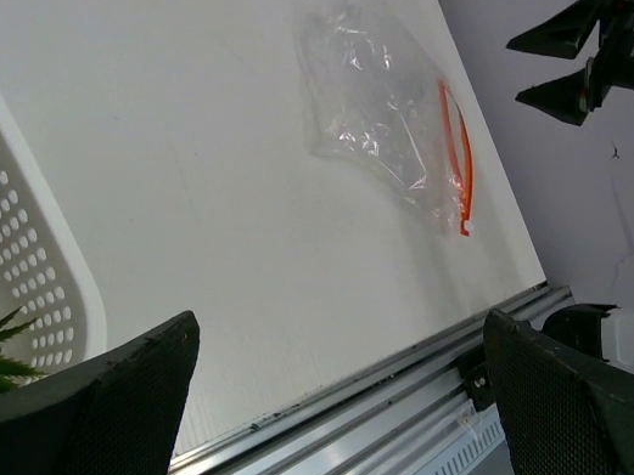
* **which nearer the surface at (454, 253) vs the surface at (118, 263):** The surface at (118, 263)
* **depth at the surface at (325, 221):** 19.7 in
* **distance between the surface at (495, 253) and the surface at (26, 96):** 24.5 in
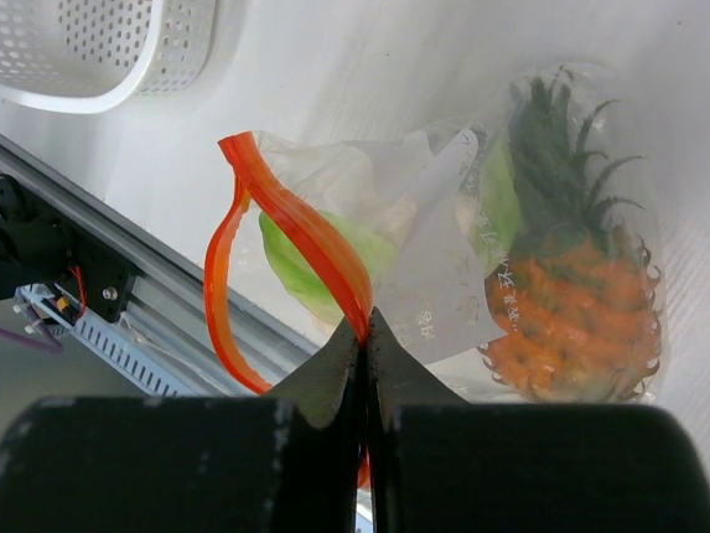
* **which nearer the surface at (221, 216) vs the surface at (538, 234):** The surface at (538, 234)
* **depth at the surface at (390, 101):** 13.3 in
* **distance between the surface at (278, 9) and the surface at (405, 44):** 4.1 in
